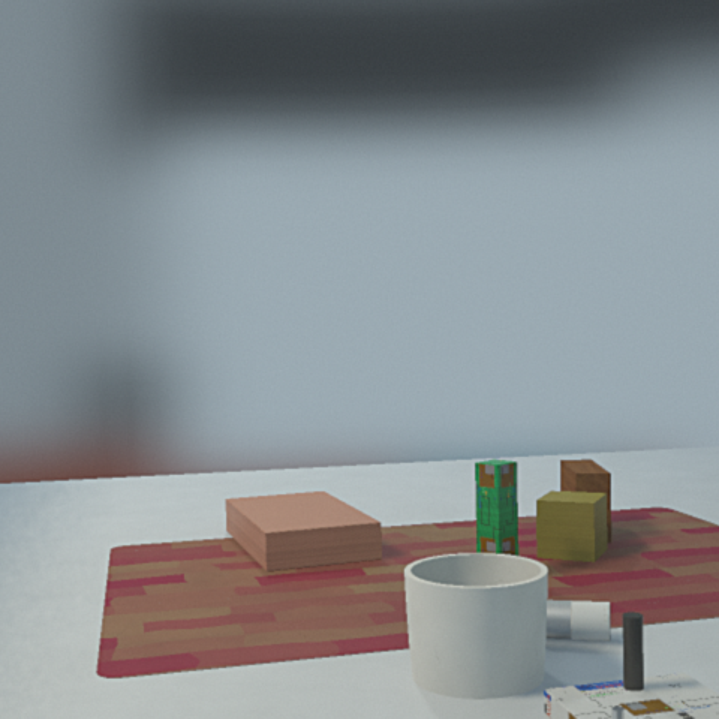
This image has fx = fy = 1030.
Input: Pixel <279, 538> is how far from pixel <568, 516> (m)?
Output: 0.266
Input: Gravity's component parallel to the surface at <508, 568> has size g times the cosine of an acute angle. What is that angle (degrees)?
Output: 2
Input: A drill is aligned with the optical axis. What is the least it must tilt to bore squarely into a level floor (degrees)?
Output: 88
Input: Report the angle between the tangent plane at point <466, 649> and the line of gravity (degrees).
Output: 3
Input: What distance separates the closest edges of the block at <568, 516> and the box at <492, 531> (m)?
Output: 0.067
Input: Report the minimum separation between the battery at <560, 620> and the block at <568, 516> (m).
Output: 0.215
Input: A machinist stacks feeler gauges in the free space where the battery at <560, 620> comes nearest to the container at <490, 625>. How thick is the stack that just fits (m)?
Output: 0.034
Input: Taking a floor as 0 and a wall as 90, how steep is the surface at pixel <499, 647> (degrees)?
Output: 87
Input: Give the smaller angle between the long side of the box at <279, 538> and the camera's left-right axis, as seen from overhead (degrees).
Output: 72
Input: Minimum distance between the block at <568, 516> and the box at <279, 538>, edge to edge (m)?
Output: 0.145
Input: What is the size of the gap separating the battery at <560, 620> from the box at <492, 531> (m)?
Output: 0.138
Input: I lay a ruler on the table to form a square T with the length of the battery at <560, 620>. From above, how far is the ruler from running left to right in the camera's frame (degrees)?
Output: 75
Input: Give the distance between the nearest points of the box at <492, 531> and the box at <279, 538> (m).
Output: 0.112
